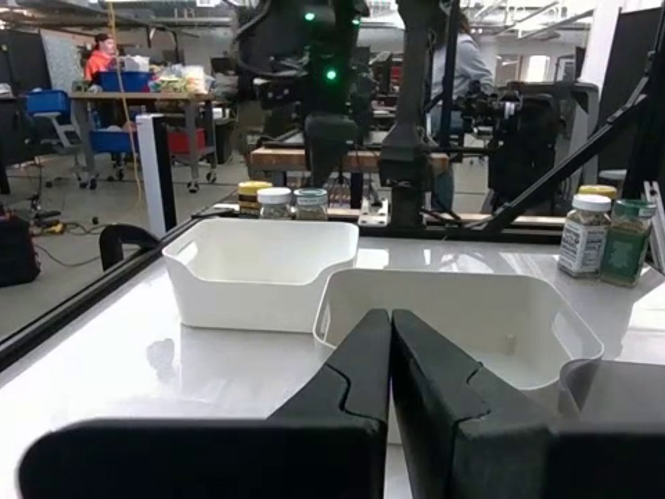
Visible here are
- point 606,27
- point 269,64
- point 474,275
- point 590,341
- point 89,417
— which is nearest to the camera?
point 590,341

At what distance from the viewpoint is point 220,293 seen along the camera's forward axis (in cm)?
44.6

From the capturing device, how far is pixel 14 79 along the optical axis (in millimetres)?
4021

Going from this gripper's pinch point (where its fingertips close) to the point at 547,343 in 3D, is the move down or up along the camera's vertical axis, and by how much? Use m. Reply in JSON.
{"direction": "down", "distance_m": 0.058}

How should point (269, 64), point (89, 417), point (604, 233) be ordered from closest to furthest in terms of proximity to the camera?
point (89, 417), point (269, 64), point (604, 233)

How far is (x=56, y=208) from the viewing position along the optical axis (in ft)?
13.742

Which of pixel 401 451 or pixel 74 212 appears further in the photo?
pixel 74 212

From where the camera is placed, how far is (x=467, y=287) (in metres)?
0.397

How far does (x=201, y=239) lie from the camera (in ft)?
1.792

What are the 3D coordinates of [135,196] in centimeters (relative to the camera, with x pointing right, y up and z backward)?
(-197.8, 53.5, -459.0)

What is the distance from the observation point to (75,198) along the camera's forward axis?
4.515 m

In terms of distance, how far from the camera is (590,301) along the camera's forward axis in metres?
0.527

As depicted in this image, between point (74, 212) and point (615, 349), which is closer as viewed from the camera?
point (615, 349)

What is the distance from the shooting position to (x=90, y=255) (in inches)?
121.88

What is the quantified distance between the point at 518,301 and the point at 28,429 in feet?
1.321

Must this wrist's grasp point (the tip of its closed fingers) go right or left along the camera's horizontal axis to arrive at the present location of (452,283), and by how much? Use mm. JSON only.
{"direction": "right", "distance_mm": 93}

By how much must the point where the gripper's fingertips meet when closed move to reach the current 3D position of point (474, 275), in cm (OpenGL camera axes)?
(11.1, -0.3, -28.5)

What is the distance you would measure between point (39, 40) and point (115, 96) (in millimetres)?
924

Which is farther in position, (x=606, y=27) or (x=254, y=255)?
(x=606, y=27)

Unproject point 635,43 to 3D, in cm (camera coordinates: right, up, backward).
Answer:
(163.0, 110.8, -232.9)

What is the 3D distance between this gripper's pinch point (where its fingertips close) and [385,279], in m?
0.296

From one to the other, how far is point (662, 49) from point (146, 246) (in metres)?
0.785

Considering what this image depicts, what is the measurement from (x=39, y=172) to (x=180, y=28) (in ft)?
6.921

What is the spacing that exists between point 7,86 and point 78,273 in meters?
2.277

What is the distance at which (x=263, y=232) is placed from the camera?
55.9 centimetres

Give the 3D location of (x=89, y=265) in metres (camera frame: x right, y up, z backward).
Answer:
(-1.556, -0.103, -2.933)

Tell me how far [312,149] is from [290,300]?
175mm
